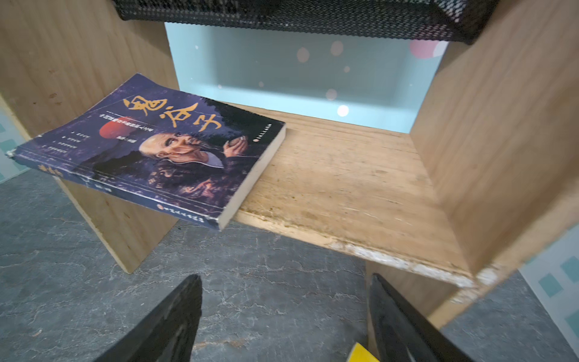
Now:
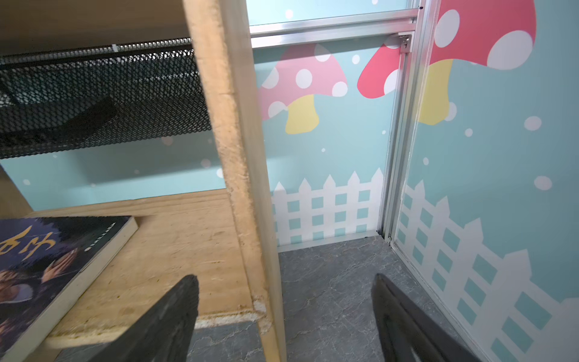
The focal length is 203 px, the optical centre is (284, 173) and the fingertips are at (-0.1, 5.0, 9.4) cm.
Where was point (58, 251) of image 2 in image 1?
[227, 133]
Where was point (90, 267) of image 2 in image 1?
[264, 158]
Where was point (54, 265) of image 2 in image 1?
[230, 145]
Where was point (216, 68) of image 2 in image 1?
out of view
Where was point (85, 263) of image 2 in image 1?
[261, 153]
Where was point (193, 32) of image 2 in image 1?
out of view
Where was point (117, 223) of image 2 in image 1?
[274, 125]
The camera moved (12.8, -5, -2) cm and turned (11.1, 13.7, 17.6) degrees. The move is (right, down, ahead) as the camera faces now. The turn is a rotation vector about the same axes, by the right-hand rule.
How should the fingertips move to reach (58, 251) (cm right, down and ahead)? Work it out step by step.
Same point in image 1: (227, 133)
Lens distortion: small
With the camera's turn undone = (227, 133) rotated by (-11.1, -13.7, -17.6) degrees = (167, 199)
Disparity in x = 167 − 58 = 109 px
Pixels from centre = 167 − 284 = -117 px
Depth = (focal length × move right − pixels from centre × move ahead) ÷ disparity = (203 × 12.8 − (-117) × (-2)) ÷ 109 = (2598.4 − 234) ÷ 109 = 2364.4 ÷ 109 = 21.7 cm
Right of the camera ≈ -24.4 cm
Down from the camera ≈ 7.9 cm
From the fingertips = (right, down, depth) − fingertips = (-24.4, 7.9, 21.7) − (-0.1, 5.0, 9.4) = (-24.3, 2.9, 12.3) cm
If I closed now, would that point be between the fingertips? no
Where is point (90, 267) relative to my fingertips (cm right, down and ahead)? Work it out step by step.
Same point in image 1: (264, 158)
Lens distortion: small
With the camera's turn undone = (264, 158) rotated by (-11.1, -13.7, -17.6) degrees = (215, 212)
Disparity in x = 215 − 90 = 125 px
Pixels from centre = 215 − 284 = -69 px
Depth = (focal length × move right − pixels from centre × move ahead) ÷ disparity = (203 × 12.8 − (-69) × (-2)) ÷ 125 = (2598.4 − 138) ÷ 125 = 2460.4 ÷ 125 = 19.7 cm
Right of the camera ≈ -19.0 cm
Down from the camera ≈ 8.6 cm
From the fingertips = (right, down, depth) − fingertips = (-19.0, 8.6, 19.7) − (-0.1, 5.0, 9.4) = (-18.9, 3.6, 10.3) cm
If I closed now, would that point be between the fingertips? no
